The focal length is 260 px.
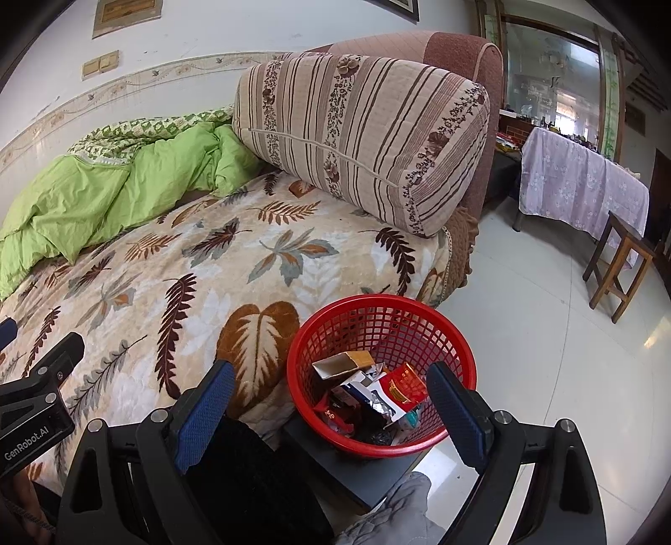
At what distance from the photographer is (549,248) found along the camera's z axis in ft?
4.146

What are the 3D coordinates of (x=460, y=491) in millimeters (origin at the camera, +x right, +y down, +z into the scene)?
(333, 524, 444)

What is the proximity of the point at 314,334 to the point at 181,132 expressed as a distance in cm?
89.8

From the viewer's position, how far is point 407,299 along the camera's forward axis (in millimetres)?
333

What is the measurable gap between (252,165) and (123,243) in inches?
19.17

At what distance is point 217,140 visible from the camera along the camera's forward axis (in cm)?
74.3

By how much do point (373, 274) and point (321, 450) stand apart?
290 mm

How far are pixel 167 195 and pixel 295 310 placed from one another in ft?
2.060

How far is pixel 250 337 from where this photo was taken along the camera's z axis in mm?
304

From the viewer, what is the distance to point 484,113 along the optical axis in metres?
0.291

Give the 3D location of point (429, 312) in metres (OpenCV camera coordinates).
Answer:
(0.127, 0.031, 0.315)

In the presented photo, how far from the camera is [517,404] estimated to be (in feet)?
1.930

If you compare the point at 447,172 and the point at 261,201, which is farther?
the point at 261,201

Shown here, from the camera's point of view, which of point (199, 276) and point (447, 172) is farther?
point (199, 276)

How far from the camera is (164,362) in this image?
264 millimetres

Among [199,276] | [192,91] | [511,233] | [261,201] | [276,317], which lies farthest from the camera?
[511,233]

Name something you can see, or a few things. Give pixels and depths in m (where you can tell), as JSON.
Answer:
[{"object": "striped bolster cushion", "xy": [361, 138], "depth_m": 0.434}, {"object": "red mesh basket", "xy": [380, 336]}, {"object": "cloth-covered table", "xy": [583, 180]}, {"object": "wooden stool", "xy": [621, 260]}]

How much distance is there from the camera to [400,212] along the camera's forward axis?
44.4 centimetres
